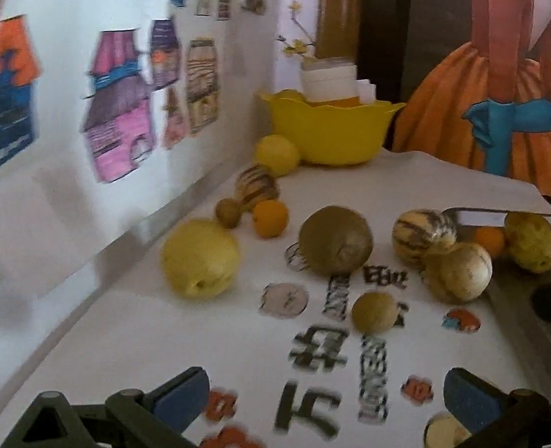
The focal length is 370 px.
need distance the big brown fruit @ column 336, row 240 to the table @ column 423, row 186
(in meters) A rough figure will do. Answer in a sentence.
In the real scene, the big brown fruit @ column 336, row 240 and the table @ column 423, row 186 are separated by 0.29 m, point to point.
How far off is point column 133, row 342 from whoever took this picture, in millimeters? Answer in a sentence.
The camera is separated from point column 133, row 342 by 209 mm.
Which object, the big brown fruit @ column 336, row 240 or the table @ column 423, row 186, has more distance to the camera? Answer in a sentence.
Of the big brown fruit @ column 336, row 240 and the table @ column 423, row 186, the one farther from the camera is the table.
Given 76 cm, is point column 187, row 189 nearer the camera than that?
yes
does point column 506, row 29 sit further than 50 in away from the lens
no
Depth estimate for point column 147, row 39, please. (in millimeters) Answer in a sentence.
From the viewpoint of this photo, point column 147, row 39 is 259 mm away.
